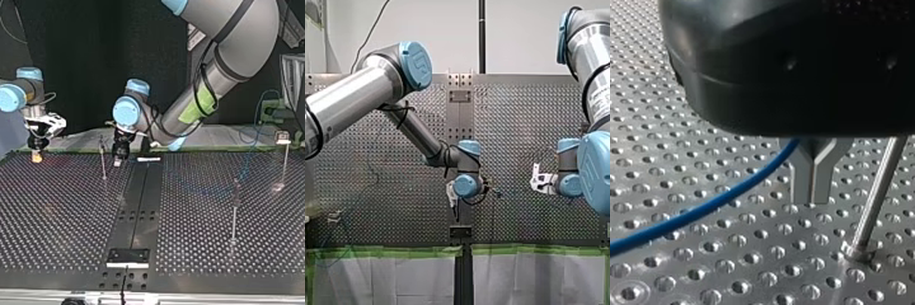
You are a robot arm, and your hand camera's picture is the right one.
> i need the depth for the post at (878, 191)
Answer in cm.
Approx. 21.0 centimeters
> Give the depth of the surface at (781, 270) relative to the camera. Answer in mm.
Approx. 207 millimeters
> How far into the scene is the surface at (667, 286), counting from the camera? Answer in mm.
Approx. 188 millimeters
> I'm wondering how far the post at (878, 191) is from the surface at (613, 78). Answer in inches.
Approx. 10.0 inches
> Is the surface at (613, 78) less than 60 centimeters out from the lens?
Yes
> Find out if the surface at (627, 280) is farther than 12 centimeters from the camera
Yes
